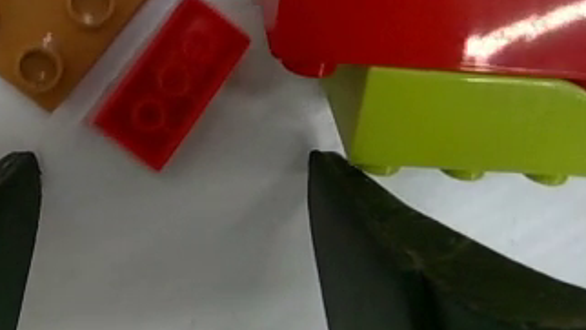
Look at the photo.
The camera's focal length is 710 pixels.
Input: If you stood opposite the camera facing the lens, which side is the small red brick at pixel (x=170, y=79) on, left or right?
1) right
2) left
Output: 1
Input: Where should a highlight box go to cover the small red brick at pixel (x=170, y=79), left or right?
1) left
2) right
Output: 1
